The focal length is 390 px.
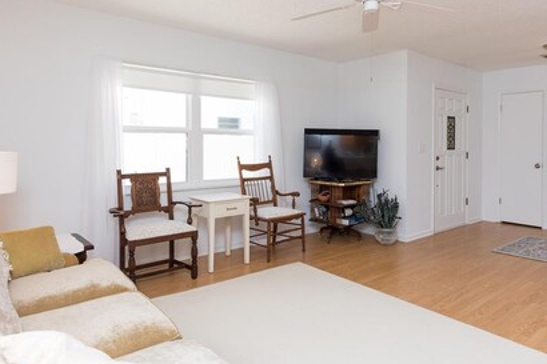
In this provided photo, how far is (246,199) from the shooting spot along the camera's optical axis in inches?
165

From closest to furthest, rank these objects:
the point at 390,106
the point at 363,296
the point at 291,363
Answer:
the point at 291,363
the point at 363,296
the point at 390,106

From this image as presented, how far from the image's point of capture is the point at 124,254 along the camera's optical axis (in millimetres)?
3927

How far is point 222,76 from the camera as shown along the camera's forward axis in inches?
178

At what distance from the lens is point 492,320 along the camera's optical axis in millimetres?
2621

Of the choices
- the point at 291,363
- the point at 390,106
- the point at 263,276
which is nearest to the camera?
the point at 291,363

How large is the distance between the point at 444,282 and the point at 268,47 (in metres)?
3.30

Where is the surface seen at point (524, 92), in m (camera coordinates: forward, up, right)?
(5.23, 1.32, 3.73)

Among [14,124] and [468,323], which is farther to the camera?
[14,124]

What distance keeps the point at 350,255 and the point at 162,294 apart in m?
1.97

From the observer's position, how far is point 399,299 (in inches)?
122

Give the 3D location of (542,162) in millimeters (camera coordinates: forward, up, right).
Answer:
(5123, 274, 3878)

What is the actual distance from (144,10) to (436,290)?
3.54 metres

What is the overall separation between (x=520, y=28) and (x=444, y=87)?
165cm

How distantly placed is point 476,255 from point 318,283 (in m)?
1.93

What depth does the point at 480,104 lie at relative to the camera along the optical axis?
577 centimetres

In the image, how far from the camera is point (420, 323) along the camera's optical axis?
2.66 meters

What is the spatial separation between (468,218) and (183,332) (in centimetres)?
465

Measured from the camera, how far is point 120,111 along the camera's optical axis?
3922 mm

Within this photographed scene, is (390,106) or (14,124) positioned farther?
(390,106)

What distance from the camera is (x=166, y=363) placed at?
62.4 inches

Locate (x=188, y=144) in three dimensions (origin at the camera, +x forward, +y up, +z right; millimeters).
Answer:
(4485, 426, -898)

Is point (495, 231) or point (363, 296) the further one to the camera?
point (495, 231)
